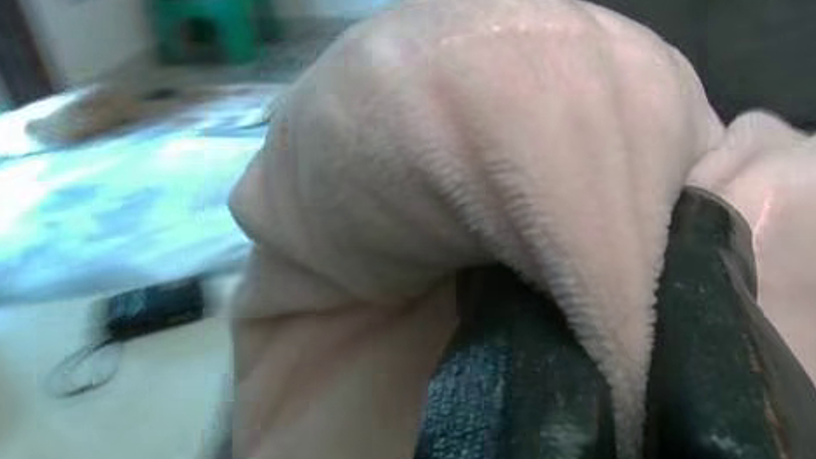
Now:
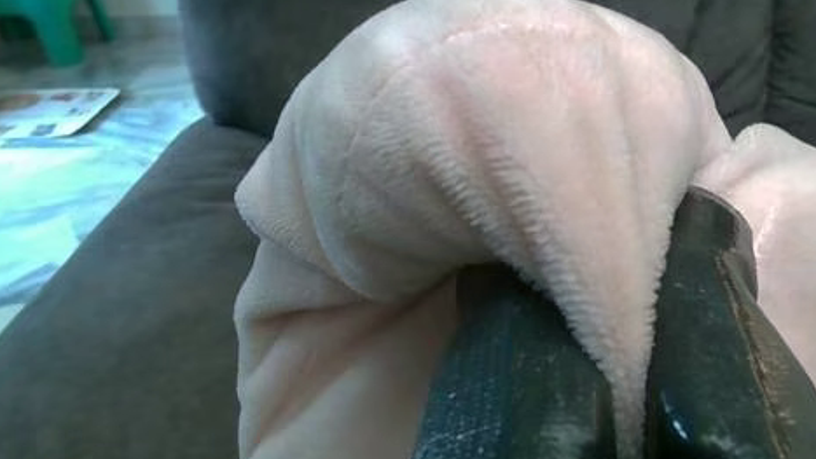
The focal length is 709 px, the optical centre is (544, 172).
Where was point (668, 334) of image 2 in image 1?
on the gripper
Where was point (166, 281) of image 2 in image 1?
hidden
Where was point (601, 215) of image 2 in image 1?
moved
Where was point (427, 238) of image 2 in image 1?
on the gripper
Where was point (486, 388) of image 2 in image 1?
on the gripper
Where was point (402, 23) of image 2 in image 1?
on the gripper
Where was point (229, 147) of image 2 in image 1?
hidden
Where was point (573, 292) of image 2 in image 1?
moved
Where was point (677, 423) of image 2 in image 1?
on the gripper
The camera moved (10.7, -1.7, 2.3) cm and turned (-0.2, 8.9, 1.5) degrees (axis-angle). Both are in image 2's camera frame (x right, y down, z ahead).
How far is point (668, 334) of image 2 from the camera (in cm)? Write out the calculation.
In image 1: it moves with the camera, so can't triangulate
Estimated depth ≈ 6.1 cm
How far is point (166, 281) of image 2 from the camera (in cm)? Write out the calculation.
In image 1: hidden, so can't triangulate
Estimated depth ≈ 51.7 cm
